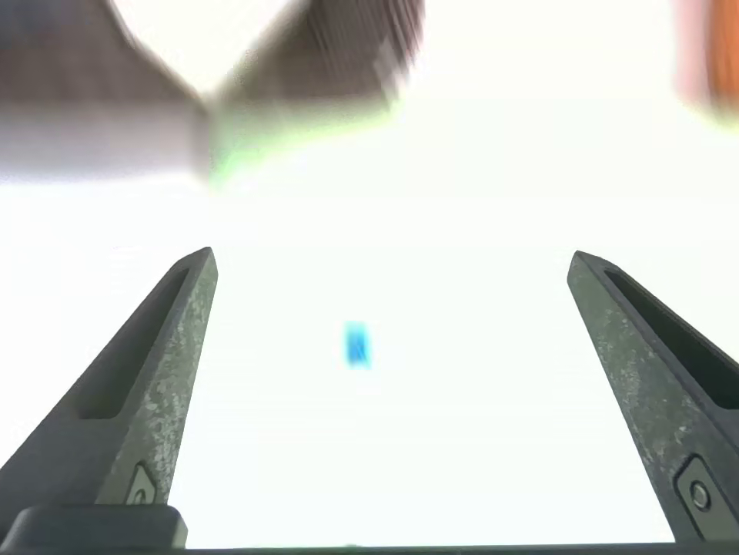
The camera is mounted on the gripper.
Q1. Is the spot at pixel x=235, y=148 or is the spot at pixel x=557, y=520 the farther one from the camera?
A1. spot at pixel x=557, y=520

Q2. Is the spot at pixel x=487, y=383 or is the spot at pixel x=21, y=255 the farther one from the camera?
A2. spot at pixel x=487, y=383

Q3. How far back from the lens is the spot at pixel x=246, y=347 (centimetres)?
A3. 28.3

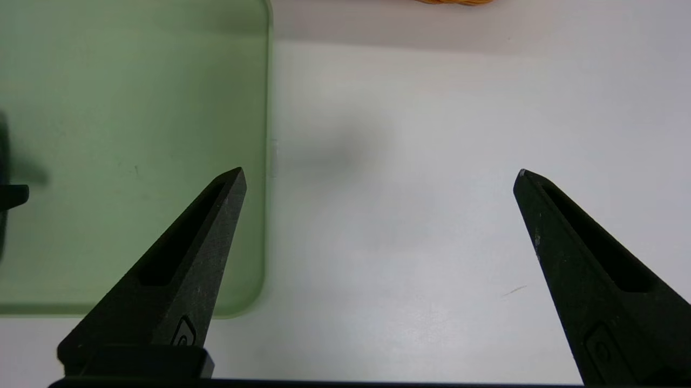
Q4. How far back from the lens is the spot at pixel x=575, y=113 (centimetres)?
A4. 29.1

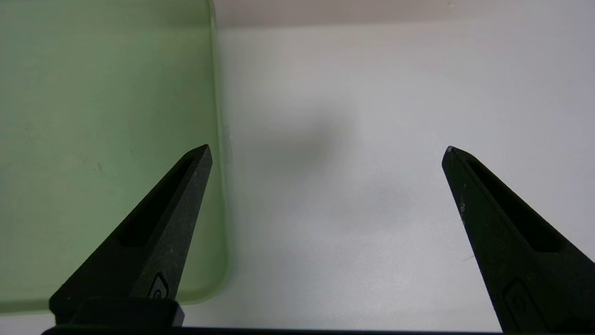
Q5. How far back from the lens is the spot at pixel x=107, y=99 (centimetres)?
A5. 25.4

